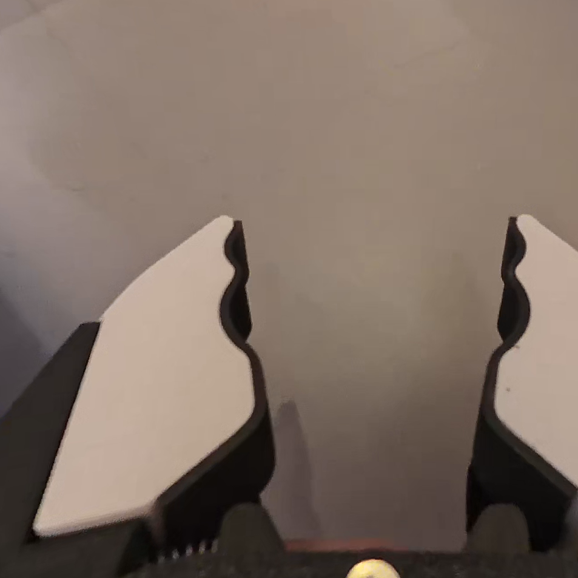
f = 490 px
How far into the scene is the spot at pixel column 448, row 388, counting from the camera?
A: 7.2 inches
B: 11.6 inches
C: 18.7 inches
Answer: A
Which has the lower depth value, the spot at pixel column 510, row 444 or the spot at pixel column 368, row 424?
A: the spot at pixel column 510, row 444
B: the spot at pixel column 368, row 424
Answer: A
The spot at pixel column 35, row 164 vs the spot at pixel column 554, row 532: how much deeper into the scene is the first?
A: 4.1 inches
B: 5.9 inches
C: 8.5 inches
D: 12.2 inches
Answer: C
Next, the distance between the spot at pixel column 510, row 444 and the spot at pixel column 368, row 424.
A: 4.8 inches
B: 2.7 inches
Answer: A
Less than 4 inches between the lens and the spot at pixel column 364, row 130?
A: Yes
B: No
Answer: B
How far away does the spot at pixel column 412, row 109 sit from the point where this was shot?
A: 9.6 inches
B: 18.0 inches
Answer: A
